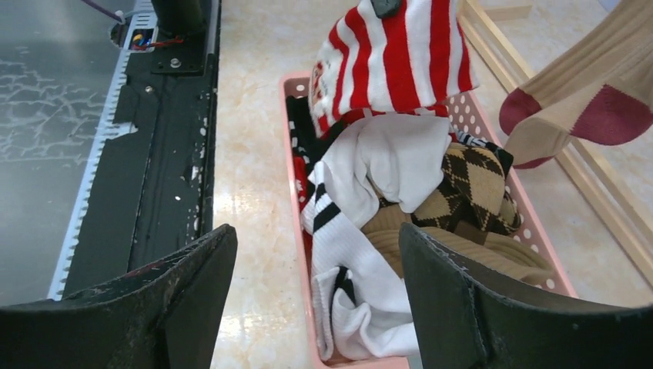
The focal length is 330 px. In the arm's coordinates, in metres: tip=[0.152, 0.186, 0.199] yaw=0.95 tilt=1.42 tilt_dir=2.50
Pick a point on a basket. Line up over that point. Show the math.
Basket: pixel (468, 117)
Spot straight below the gripper: (307, 293)
Gap right in the image ≈ 0.172 m
Gap up in the image ≈ 0.194 m
Image right, in the arm's axes = (cos(yaw), sin(yaw)) = (cos(0.95), sin(0.95)) = (0.582, 0.813)
Image up, in the arm's axes = (-sin(yaw), cos(yaw)) = (-0.813, 0.582)
Move = gap right · image right + gap up · image up = 0.172 · (0.582, 0.813) + 0.194 · (-0.813, 0.582) = (-0.058, 0.253) m
Target = tip + move = (0.152, 0.186) + (-0.058, 0.253) = (0.094, 0.439) m
Distance to move = √((-0.058)² + 0.253²) = 0.260 m
Already lined up (within 0.02 m)? 0.260 ≥ 0.02, so no
